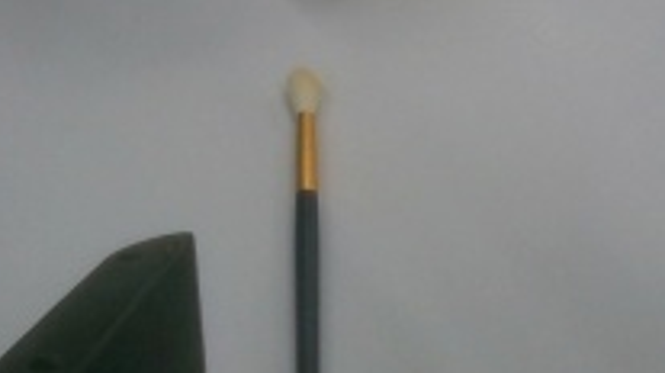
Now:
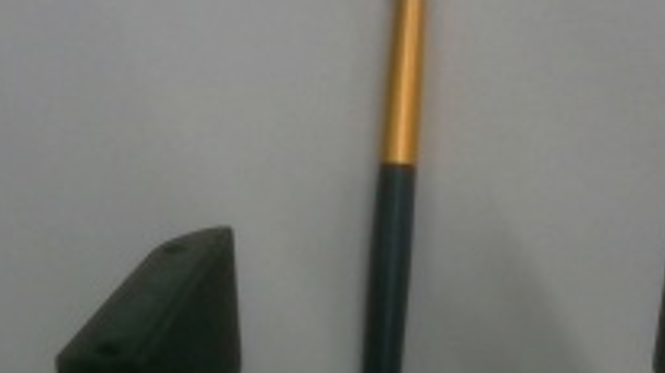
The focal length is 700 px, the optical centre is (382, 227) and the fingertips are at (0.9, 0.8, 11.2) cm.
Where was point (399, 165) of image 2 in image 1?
[310, 193]
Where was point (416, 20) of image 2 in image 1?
[310, 126]
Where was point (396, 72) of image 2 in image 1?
[301, 148]
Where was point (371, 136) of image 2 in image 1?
[288, 185]
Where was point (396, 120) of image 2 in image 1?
[304, 171]
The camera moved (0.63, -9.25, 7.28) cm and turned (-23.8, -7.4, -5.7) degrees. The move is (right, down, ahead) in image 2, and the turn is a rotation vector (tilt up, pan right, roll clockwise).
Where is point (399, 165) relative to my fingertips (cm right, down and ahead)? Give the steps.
In image 1: (310, 193)
Lens distortion: small
With the camera's turn undone = (310, 193) rotated by (23.8, 7.4, 5.7) degrees = (419, -126)
Parallax in y = -126 − 165 = -291 px
Pixels from centre = -126 − 227 = -353 px
Depth = (focal length × move down − pixels from centre × move ahead) / parallax = (700 × (-9.25) − (-353) × 7.28) / (-291) = (-6475 − (-2569.84)) / (-291) = -3905.16 / (-291) = 13.4 cm
Right of the camera = (x − centre x) × depth / focal length = (399 − 382) × 13.4 / 700 = 0.3 cm
Down from the camera = (y − centre y) × depth / focal length = (165 − 227) × 13.4 / 700 = -1.2 cm
Offset = (right, down, depth) − fingertips = (0.3, -1.2, 13.4) − (0.9, 0.8, 11.2) = (-0.6, -2.0, 2.2) cm
Is that point where the fingertips would close? no
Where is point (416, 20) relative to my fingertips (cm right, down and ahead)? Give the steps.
In image 1: (310, 126)
Lens distortion: small
With the camera's turn undone = (310, 126) rotated by (23.8, 7.4, 5.7) degrees = (426, -213)
Parallax in y = -213 − 20 = -233 px
Pixels from centre = -213 − 227 = -440 px
Depth = (focal length × move down − pixels from centre × move ahead) / parallax = (700 × (-9.25) − (-440) × 7.28) / (-233) = (-6475 − (-3203.2)) / (-233) = -3271.8 / (-233) = 14.0 cm
Right of the camera = (x − centre x) × depth / focal length = (416 − 382) × 14.0 / 700 = 0.7 cm
Down from the camera = (y − centre y) × depth / focal length = (20 − 227) × 14.0 / 700 = -4.1 cm
Offset = (right, down, depth) − fingertips = (0.7, -4.1, 14.0) − (0.9, 0.8, 11.2) = (-0.2, -4.9, 2.8) cm
Is that point where the fingertips would close? no
